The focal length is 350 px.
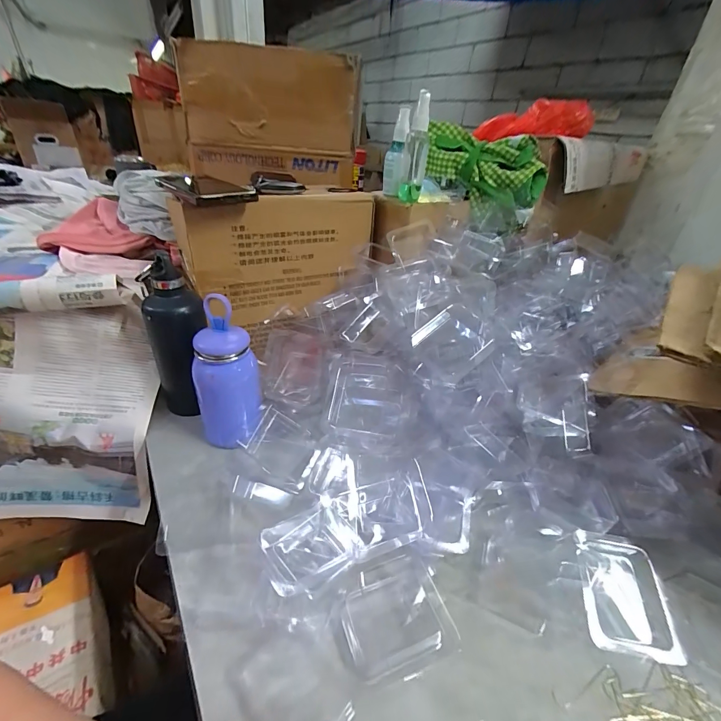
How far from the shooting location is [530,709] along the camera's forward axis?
0.876ft

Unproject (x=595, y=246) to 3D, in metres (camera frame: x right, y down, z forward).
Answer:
(0.393, -0.190, 0.591)

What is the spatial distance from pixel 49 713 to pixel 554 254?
0.74 m

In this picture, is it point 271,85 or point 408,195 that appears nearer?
point 408,195

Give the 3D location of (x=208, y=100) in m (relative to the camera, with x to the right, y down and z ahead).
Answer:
(-0.300, -0.515, 0.699)

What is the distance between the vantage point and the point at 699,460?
424 millimetres

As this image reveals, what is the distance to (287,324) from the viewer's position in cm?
58.2

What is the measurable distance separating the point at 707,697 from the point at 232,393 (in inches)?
20.07

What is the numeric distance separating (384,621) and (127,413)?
1.333 ft

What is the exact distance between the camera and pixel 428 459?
1.377 ft

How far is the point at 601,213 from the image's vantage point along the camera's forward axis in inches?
29.64

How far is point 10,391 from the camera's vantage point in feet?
1.45

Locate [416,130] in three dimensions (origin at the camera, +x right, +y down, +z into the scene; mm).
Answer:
(79, -327, 503)

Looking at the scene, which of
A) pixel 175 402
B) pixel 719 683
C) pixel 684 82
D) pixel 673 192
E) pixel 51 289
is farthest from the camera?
pixel 673 192

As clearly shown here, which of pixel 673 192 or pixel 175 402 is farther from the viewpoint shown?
pixel 673 192

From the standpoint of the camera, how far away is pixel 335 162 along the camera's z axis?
0.72 m

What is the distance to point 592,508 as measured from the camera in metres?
0.38

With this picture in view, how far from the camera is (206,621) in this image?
29.7cm

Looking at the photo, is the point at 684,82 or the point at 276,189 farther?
the point at 684,82

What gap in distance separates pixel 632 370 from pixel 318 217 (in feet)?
1.51

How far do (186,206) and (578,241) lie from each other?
1.969 feet

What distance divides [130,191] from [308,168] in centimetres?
32.9

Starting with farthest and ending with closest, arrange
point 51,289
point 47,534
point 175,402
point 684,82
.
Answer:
point 684,82 → point 47,534 → point 175,402 → point 51,289
